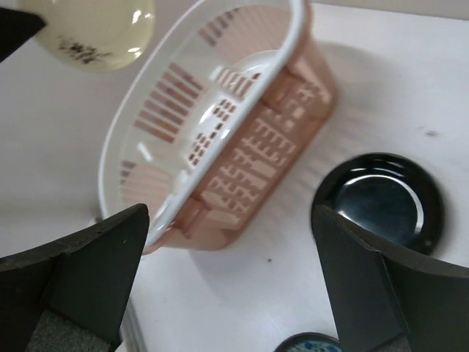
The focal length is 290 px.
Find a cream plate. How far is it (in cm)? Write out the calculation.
Location: (95, 36)
Edges: (37, 35), (151, 35)
Apparent size = 151 - 37 = 114 px
Physical size ≈ 13.1 cm
Depth = focal length · physical size / apparent size = 290 · 13.1 / 114 = 33.3 cm
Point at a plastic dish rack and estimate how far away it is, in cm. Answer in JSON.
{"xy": [233, 94], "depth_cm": 55.4}
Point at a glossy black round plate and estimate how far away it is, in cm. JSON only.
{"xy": [306, 341], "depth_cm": 33.5}
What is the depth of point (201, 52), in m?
0.550
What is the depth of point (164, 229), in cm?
33.6
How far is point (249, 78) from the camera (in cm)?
55.6
